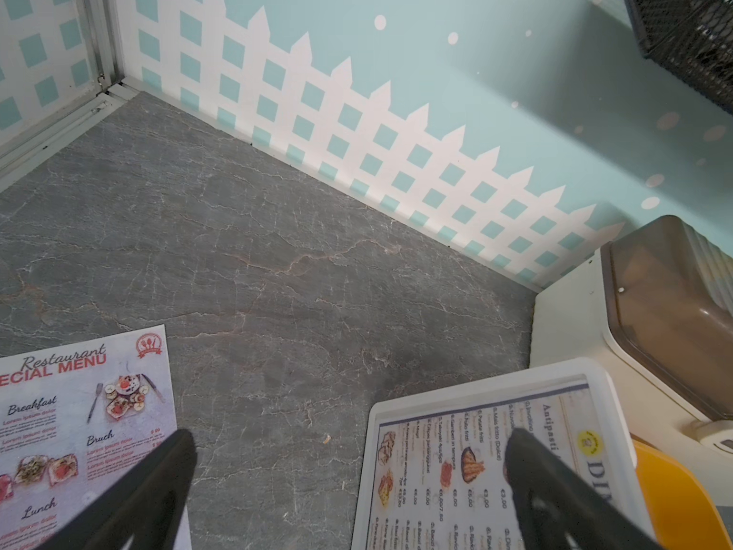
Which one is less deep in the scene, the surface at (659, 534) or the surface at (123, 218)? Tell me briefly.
The surface at (123, 218) is closest.
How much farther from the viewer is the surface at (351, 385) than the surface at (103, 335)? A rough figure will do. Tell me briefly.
Roughly 8 cm farther from the camera.
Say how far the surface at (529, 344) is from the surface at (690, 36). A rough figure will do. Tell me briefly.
Close to 40 cm.
